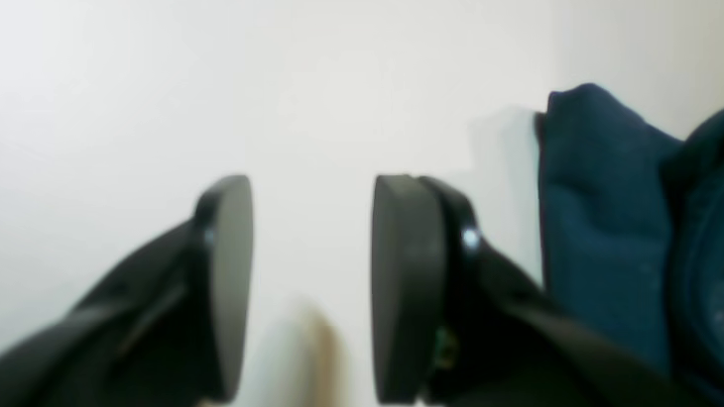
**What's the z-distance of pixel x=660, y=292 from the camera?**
22.8 cm

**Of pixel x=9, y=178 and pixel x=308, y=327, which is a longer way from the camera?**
pixel x=308, y=327

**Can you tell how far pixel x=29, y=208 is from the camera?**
12.7 cm

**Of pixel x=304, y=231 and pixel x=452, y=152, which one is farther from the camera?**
pixel x=452, y=152

